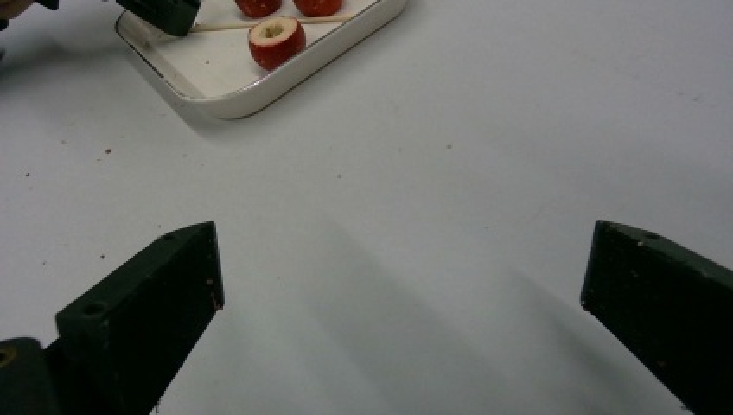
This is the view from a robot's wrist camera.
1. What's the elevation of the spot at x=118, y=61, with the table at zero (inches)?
approx. 0.0 in
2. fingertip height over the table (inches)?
approx. 0.8 in
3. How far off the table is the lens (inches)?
approx. 4.6 in
